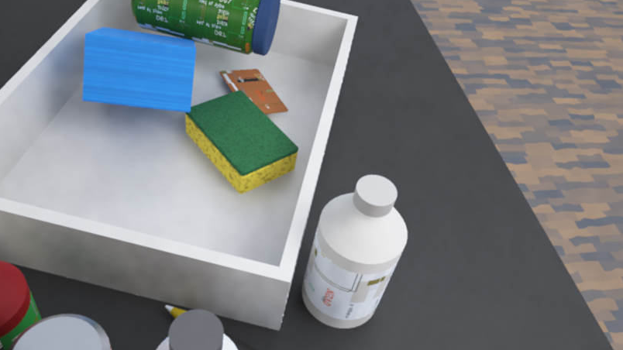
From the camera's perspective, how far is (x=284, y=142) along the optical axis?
0.573 m

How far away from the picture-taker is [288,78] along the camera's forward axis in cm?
70.3

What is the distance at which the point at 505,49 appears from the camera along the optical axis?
2.353 metres

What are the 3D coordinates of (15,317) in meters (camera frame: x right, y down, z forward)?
(-0.191, 0.092, 0.356)

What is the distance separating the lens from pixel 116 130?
59.4 cm

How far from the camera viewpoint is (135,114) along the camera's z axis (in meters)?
0.615

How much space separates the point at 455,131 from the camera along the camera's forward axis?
0.686 m

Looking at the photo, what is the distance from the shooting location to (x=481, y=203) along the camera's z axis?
23.90 inches

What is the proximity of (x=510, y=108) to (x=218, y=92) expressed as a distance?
164.5 centimetres

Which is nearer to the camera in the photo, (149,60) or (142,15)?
(149,60)

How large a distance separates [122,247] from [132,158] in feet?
0.558

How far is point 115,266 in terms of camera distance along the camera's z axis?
443mm

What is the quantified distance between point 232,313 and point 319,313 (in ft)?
0.243

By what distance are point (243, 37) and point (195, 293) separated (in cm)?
28.3

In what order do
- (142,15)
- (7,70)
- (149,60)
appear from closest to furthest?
(149,60)
(142,15)
(7,70)

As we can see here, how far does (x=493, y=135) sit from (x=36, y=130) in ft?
5.420

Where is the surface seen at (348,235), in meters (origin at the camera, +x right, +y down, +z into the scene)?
(0.027, 0.044, 0.406)

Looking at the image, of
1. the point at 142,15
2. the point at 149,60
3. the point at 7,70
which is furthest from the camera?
the point at 7,70

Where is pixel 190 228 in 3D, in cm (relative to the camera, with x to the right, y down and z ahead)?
(-11.4, 5.0, 52.1)

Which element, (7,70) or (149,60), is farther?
(7,70)

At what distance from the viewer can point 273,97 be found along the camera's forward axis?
668mm

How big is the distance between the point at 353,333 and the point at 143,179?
255mm
